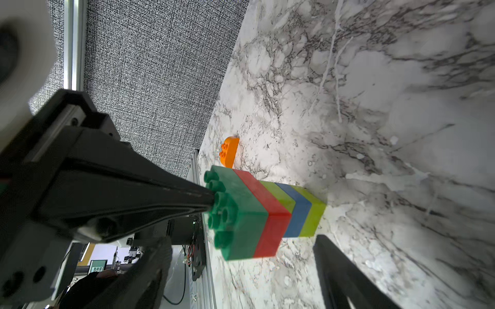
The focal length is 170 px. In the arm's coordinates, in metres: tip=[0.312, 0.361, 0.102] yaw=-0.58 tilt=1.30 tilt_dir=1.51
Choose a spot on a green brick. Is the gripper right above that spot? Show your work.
Green brick: at (240, 214)
Where the gripper would land: (345, 252)
Gap right in the image ≈ 0.005 m (measured parallel to the ground, though from here the point appears left of the landing spot)
Gap up in the image ≈ 0.015 m
Image right, in the arm's axes = (cos(yaw), sin(yaw)) = (cos(-0.58), sin(-0.58)) = (0.836, -0.548)
Image up, in the arm's axes = (-sin(yaw), cos(yaw)) = (0.548, 0.836)
Move = gap right × image right + gap up × image up = 0.005 × (0.836, -0.548) + 0.015 × (0.548, 0.836) = (0.012, 0.010) m
Target = tip + move = (0.312, 0.361) + (0.012, 0.010) = (0.324, 0.371) m
Length of the move = √(0.012² + 0.010²) = 0.016 m
Lined up (within 0.02 m)? 0.016 < 0.02, so yes
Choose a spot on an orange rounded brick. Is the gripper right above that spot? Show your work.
Orange rounded brick: at (228, 151)
Where the gripper would land: (345, 252)
Gap right in the image ≈ -0.182 m
Gap up in the image ≈ 0.169 m
Image right, in the arm's axes = (cos(yaw), sin(yaw)) = (cos(-0.58), sin(-0.58)) = (0.836, -0.548)
Image up, in the arm's axes = (-sin(yaw), cos(yaw)) = (0.548, 0.836)
Move = gap right × image right + gap up × image up = -0.182 × (0.836, -0.548) + 0.169 × (0.548, 0.836) = (-0.060, 0.241) m
Target = tip + move = (0.312, 0.361) + (-0.060, 0.241) = (0.252, 0.602) m
Length of the move = √((-0.060)² + 0.241²) = 0.248 m
Lined up (within 0.02 m)? 0.248 ≥ 0.02, so no
